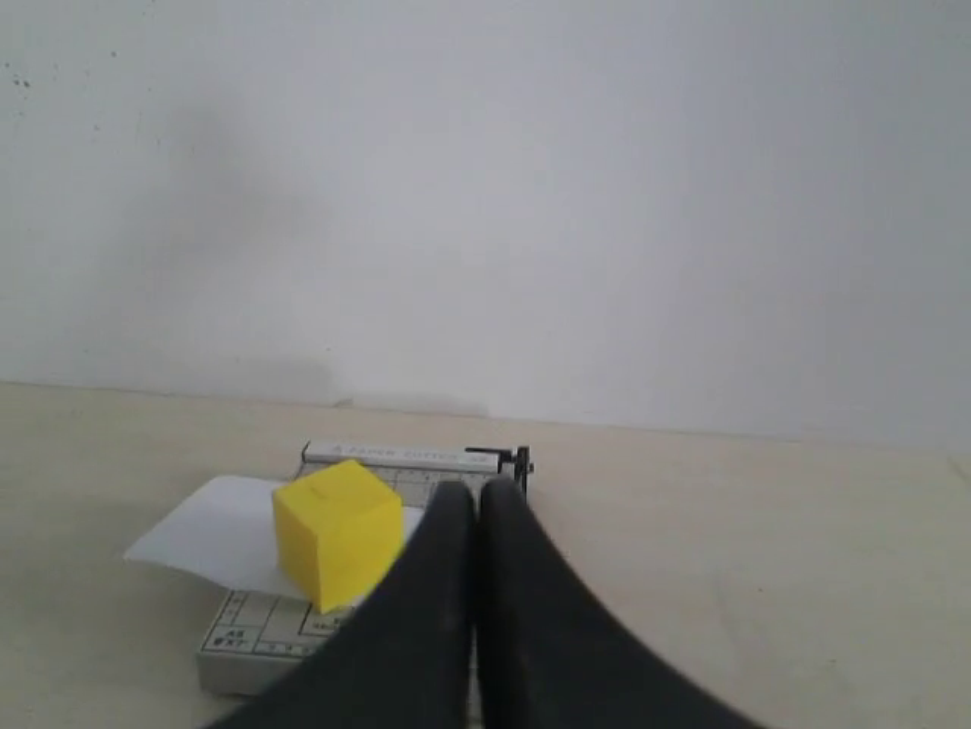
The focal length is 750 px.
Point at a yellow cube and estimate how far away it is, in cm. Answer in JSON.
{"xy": [339, 517], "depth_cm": 47.0}
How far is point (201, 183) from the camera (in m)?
0.716
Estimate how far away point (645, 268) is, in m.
0.696
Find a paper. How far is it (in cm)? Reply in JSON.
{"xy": [217, 538], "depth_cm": 53.9}
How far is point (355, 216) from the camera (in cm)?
71.0
